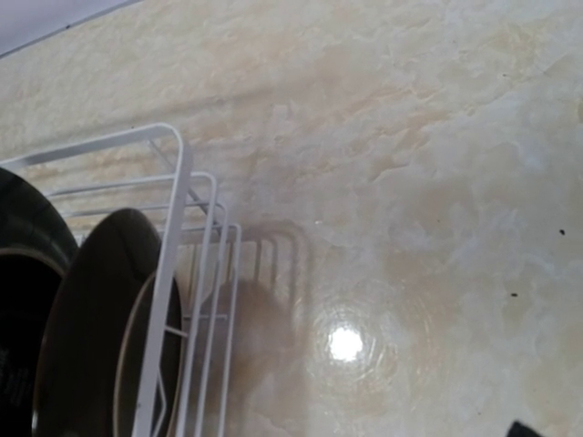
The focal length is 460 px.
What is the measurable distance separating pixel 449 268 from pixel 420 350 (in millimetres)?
51

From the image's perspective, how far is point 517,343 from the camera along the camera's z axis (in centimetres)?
23.4

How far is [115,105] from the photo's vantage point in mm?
433

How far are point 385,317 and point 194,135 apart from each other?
21.6cm

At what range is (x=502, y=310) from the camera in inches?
9.58

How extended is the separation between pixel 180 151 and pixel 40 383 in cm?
12.0

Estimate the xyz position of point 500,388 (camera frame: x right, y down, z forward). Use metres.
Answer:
(0.115, 0.091, 0.229)

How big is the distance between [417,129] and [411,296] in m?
0.114

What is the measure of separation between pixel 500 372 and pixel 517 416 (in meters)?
0.025

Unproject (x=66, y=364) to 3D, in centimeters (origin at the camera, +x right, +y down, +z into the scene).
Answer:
(-7.6, 5.0, 14.6)

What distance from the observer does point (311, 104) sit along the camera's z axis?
34.5 centimetres

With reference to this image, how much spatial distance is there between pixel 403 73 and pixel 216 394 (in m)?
0.258

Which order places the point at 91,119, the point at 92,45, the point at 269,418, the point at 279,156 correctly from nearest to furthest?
1. the point at 269,418
2. the point at 279,156
3. the point at 91,119
4. the point at 92,45

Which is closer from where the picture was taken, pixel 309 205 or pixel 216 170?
pixel 309 205

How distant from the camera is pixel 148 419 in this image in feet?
0.572

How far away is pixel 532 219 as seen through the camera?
0.838 ft

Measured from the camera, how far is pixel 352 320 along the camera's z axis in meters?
0.273

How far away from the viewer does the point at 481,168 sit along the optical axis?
27.8 centimetres

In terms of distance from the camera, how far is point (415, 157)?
298 mm

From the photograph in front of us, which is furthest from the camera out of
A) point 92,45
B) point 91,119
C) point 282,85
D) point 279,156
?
point 92,45

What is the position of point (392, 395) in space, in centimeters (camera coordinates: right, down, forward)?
(5.9, 9.9, 24.8)

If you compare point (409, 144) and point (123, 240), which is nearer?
point (123, 240)

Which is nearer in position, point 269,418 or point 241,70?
point 269,418
